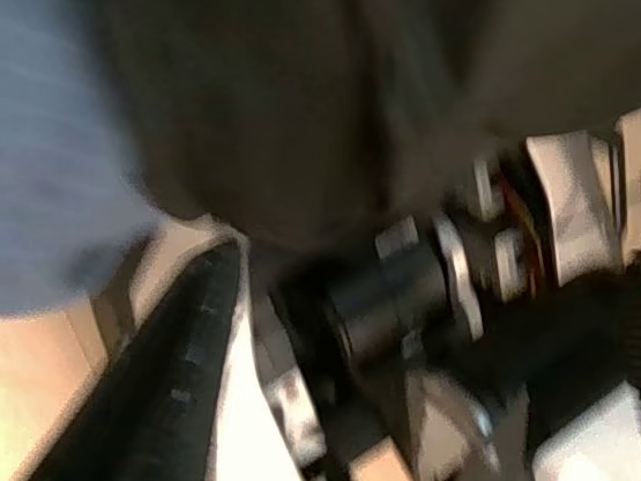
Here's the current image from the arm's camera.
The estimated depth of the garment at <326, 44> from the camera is 171 mm.
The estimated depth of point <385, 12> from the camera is 172 mm.
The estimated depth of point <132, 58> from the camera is 153 mm.
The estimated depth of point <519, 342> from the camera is 475 mm.
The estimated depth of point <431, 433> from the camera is 504 mm.
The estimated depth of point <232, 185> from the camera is 188 mm.
